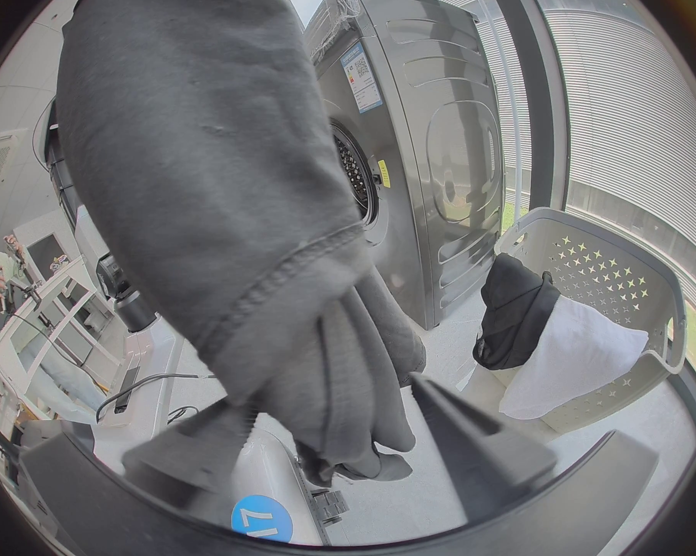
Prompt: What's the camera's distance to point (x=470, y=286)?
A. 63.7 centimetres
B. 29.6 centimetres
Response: A

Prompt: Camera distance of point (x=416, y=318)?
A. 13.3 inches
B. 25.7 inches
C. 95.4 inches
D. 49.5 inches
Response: B

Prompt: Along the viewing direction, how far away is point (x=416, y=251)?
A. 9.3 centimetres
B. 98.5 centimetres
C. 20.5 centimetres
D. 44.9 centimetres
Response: D

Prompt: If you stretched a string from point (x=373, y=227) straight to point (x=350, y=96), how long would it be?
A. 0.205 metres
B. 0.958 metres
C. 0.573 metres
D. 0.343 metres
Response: D

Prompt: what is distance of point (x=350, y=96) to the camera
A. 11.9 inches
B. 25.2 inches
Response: A

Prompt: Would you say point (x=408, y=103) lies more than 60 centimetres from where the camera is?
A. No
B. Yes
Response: A

